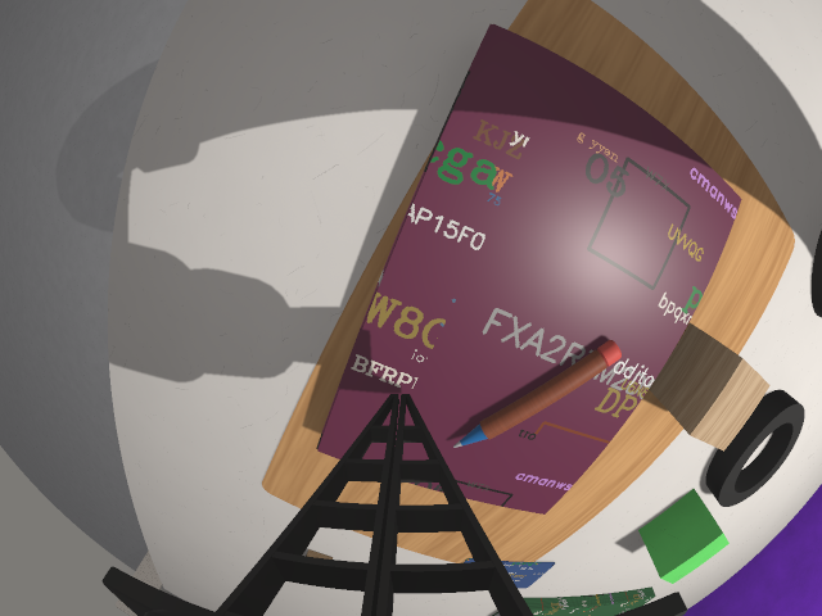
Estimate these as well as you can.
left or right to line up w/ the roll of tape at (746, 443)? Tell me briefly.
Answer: From what I can see, right.
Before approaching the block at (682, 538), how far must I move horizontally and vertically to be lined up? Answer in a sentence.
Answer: Shift 8.9 in to the right and 5.9 in down.
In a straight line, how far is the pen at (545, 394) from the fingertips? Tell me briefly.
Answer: 2.4 in.
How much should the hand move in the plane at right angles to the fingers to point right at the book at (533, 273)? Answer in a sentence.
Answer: Go 2.0 in to the right and 2.1 in up.
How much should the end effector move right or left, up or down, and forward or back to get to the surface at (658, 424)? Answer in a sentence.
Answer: Move 6.4 in to the right, 1.7 in down and 0.9 in forward.
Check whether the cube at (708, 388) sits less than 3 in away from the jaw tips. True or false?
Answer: false
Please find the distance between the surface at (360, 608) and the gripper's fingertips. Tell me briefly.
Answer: 12.9 in away.
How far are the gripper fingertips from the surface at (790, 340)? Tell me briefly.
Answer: Looks like 11.7 in.
